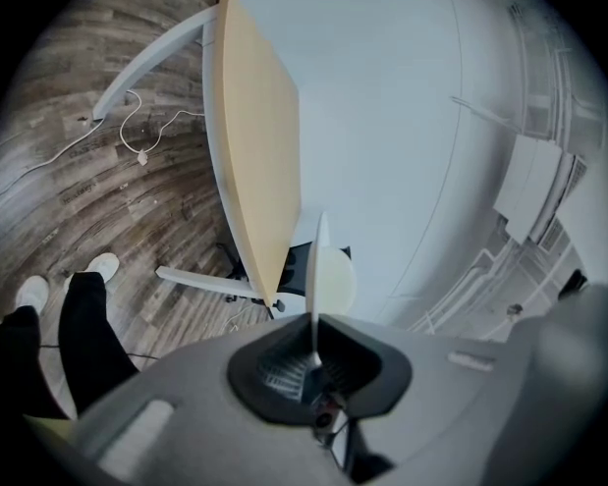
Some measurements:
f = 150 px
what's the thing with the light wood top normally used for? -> Working at or putting things on
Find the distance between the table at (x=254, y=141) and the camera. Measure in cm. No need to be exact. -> It's roughly 38cm from the lens.
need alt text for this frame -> A fisheye view from a gripper in a room with a light wood table, a pale wall and a person standing on a wood-look floor.
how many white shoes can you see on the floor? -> There are two white shoes.
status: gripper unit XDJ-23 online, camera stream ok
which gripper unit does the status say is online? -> The gripper unit online is XDJ-23.
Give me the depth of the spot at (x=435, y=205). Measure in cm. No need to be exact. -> It's 126cm away.
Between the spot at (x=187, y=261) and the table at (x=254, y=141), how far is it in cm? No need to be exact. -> Somewhere around 104cm.
